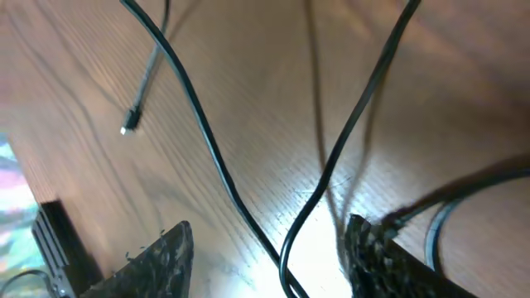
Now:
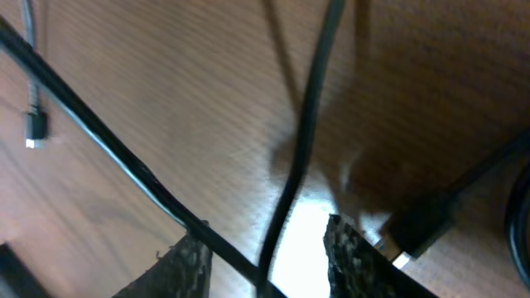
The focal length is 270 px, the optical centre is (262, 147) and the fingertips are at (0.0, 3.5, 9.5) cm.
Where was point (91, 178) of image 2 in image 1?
[162, 165]
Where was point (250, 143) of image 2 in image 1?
[289, 166]
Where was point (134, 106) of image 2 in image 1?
[215, 125]
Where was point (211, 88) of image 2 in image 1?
[272, 127]
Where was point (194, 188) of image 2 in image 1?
[242, 188]
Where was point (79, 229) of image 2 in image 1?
[135, 201]
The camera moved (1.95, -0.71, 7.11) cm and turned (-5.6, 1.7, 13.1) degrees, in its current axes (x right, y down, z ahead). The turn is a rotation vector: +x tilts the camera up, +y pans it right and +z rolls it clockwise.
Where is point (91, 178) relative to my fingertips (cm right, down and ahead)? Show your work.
Match in image 1: (162, 165)
Lens distortion: small
Without the rotation = (162, 165) rotated by (5.6, -1.7, -13.1) degrees = (157, 162)
Shift in x = 157 - 91 = 66 px
Pixels from centre = 157 - 262 = -105 px
Depth = (focal length * move right - pixels from centre * move ahead) / shift = (270 * 1.95 - (-105) * 7.11) / 66 = (526.5 - (-746.55)) / 66 = 1273.05 / 66 = 19.3 cm
Right of the camera = (x - centre x) * depth / focal length = (91 - 262) * 19.3 / 270 = -12.2 cm
Down from the camera = (y - centre y) * depth / focal length = (178 - 147) * 19.3 / 270 = 2.2 cm
Offset = (right, down, depth) - fingertips = (-12.2, 2.2, 19.3) - (0.0, 3.5, 9.5) = (-12.2, -1.3, 9.8) cm
Between the fingers? no
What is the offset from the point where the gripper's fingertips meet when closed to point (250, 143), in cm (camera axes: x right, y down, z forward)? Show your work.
Match in image 1: (289, 166)
Lens distortion: small
Without the rotation = (289, 166) rotated by (5.6, -1.7, -13.1) degrees = (282, 134)
Shift in x = 282 - 250 = 32 px
Pixels from centre = 282 - 262 = 20 px
Depth = (focal length * move right - pixels from centre * move ahead) / shift = (270 * 1.95 - 20 * 7.11) / 32 = (526.5 - 142.2) / 32 = 384.3 / 32 = 12.0 cm
Right of the camera = (x - centre x) * depth / focal length = (250 - 262) * 12.0 / 270 = -0.5 cm
Down from the camera = (y - centre y) * depth / focal length = (143 - 147) * 12.0 / 270 = -0.2 cm
Offset = (right, down, depth) - fingertips = (-0.5, -0.2, 12.0) - (0.0, 3.5, 9.5) = (-0.5, -3.7, 2.5) cm
Between the fingers? no
